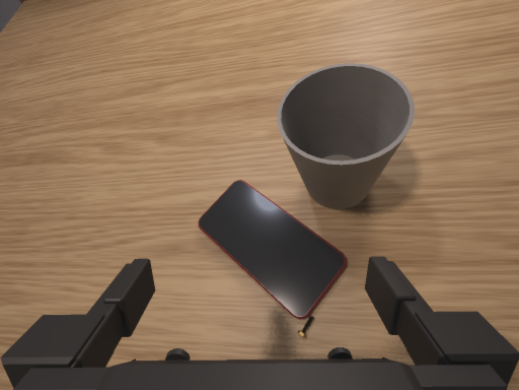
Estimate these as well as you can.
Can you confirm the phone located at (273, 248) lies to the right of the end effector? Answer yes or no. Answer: yes
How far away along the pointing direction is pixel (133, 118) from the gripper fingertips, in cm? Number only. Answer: 32.0
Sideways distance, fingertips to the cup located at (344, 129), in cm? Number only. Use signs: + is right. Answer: 8.0
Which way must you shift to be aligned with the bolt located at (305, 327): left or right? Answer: right
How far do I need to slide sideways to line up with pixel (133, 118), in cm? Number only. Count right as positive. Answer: -18.4
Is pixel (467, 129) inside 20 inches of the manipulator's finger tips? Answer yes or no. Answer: yes
